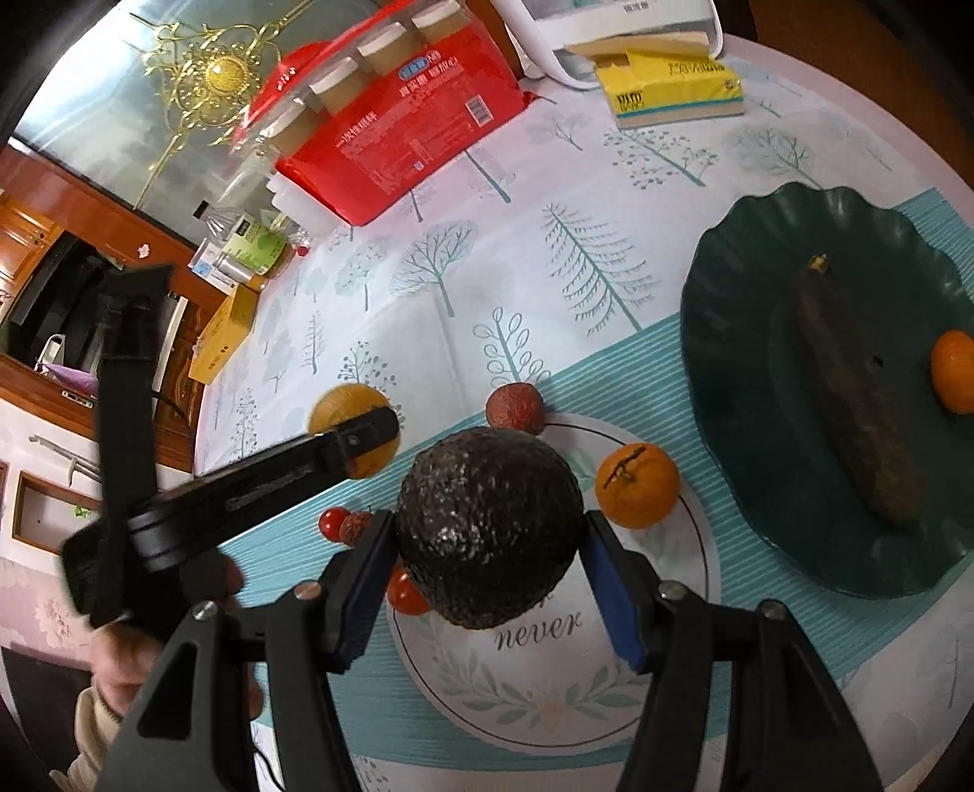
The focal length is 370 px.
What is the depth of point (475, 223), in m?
0.30
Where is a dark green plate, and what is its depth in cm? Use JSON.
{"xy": [755, 416], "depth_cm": 14.1}
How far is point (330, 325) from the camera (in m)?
0.36
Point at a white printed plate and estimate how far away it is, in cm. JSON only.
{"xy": [542, 683], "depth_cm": 16.1}
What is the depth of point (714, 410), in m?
0.14
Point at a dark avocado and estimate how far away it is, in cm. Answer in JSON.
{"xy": [492, 512], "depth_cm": 9.7}
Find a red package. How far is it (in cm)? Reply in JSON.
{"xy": [360, 158], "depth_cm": 31.4}
